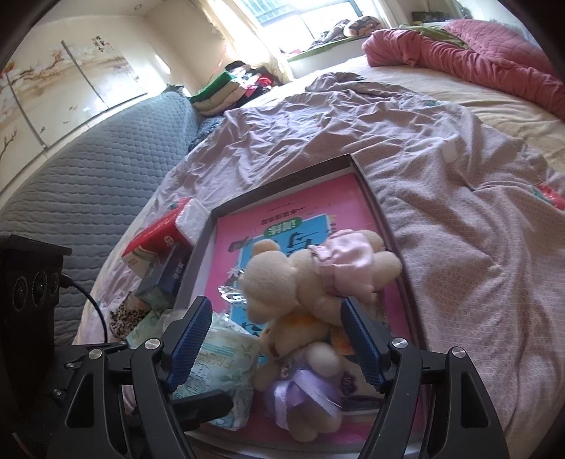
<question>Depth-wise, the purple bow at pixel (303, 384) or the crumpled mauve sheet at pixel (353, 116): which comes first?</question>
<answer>The purple bow.</answer>
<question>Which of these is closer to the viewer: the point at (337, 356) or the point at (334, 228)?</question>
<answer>The point at (337, 356).</answer>
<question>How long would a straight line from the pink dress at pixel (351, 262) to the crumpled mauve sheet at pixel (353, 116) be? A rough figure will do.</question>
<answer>404 millimetres.</answer>
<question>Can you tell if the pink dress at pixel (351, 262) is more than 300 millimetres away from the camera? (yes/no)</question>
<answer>No.</answer>
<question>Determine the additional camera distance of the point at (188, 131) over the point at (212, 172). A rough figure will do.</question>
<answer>762 millimetres.</answer>
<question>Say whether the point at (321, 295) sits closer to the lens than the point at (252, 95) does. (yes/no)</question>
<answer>Yes.</answer>
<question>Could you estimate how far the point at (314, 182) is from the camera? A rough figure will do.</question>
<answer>281 millimetres.</answer>
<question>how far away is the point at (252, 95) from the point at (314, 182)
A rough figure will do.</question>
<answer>1767 millimetres.</answer>
